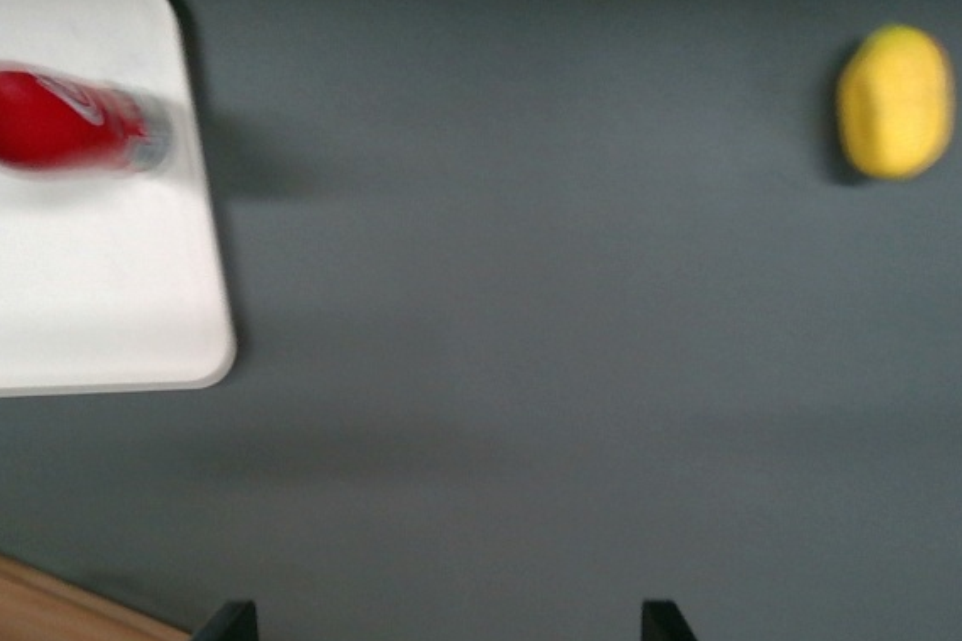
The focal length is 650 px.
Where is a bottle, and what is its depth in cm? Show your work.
Location: (46, 124)
Endpoints: (52, 75), (52, 169)
Apparent size = 169 − 75 = 94 px
Real size ≈ 4.5 cm
Distance from the camera = focal length × real size / apparent size = 650 × 4.5 / 94 = 31.1 cm
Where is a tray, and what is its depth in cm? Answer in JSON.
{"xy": [70, 286], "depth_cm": 45.4}
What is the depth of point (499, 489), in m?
0.506
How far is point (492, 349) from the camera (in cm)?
46.9
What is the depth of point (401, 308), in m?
0.460
